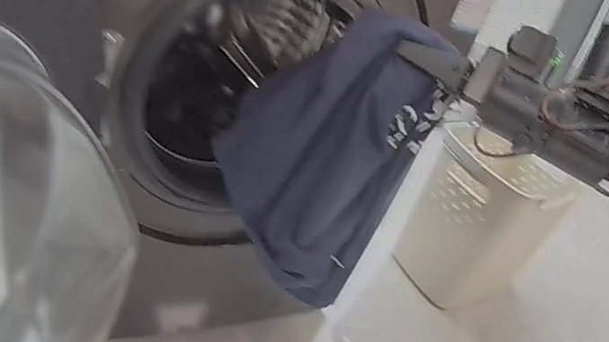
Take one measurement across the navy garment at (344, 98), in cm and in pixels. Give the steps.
Actual size ≈ 26.4 cm
Edges: (257, 248), (393, 16)
Size in pixels = sqrt((393 - 257)^2 + (248 - 16)^2) = 269 px
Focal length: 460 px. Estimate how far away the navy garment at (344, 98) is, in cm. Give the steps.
Depth = focal length * actual size / size in pixels = 460 * 26.4 / 269 = 45.1 cm
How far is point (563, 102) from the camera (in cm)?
32.6
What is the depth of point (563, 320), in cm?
102.0
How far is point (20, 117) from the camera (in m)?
0.256
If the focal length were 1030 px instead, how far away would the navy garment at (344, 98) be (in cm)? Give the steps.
Depth = focal length * actual size / size in pixels = 1030 * 26.4 / 269 = 101.1 cm
